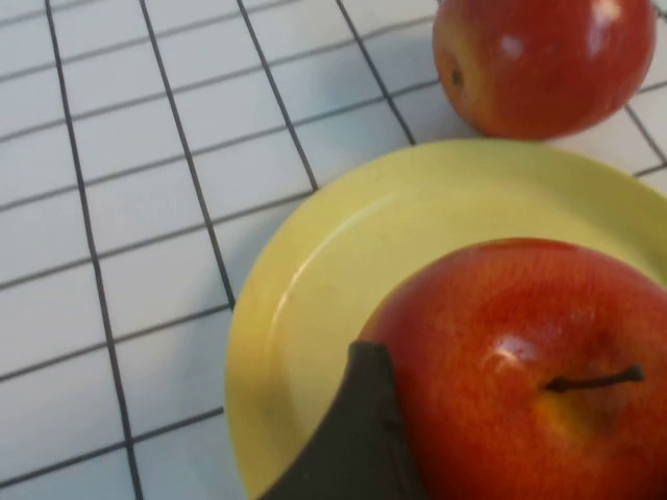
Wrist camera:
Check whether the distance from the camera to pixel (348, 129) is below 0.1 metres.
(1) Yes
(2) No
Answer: 2
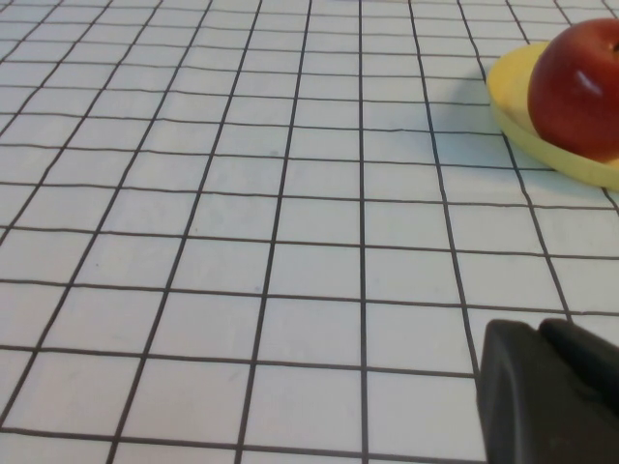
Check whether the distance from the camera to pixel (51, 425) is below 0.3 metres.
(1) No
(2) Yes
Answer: 2
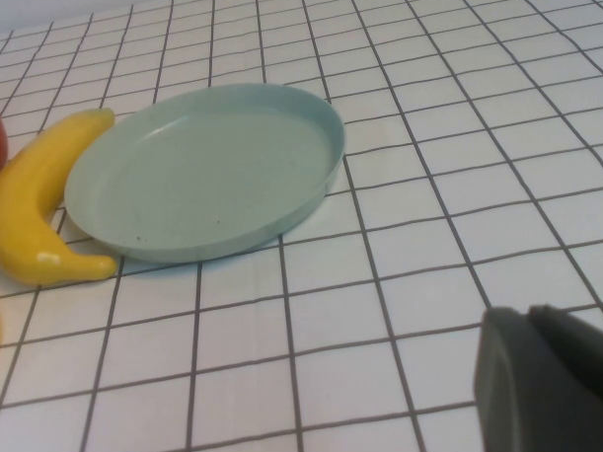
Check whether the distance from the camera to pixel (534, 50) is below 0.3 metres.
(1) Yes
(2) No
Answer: 2
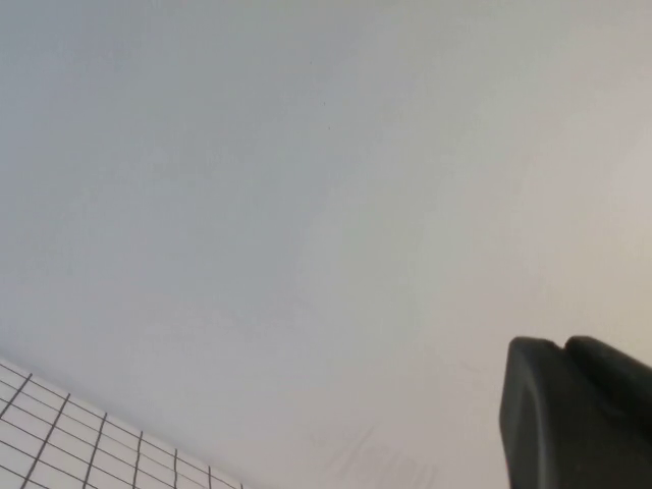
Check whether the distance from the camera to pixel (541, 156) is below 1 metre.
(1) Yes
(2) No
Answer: 1
